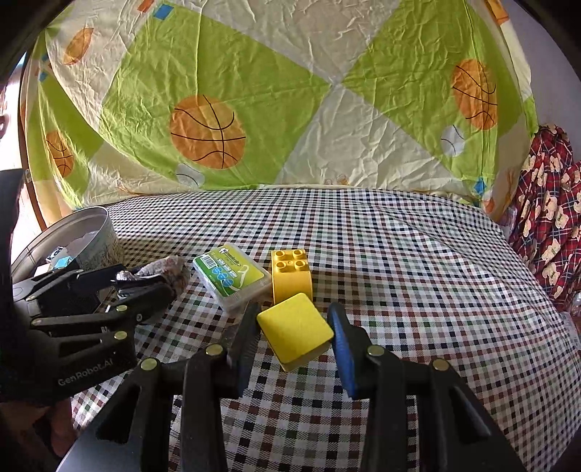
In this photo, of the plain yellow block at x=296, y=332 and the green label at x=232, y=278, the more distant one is the green label.
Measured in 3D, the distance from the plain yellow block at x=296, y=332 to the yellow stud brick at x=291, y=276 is eight centimetres.
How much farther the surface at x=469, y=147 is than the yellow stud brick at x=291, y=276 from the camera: fourteen centimetres.
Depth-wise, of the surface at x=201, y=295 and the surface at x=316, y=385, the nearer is the surface at x=316, y=385.
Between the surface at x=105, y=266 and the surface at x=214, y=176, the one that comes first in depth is the surface at x=105, y=266.
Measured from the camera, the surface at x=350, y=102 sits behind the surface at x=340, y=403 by twenty centimetres.
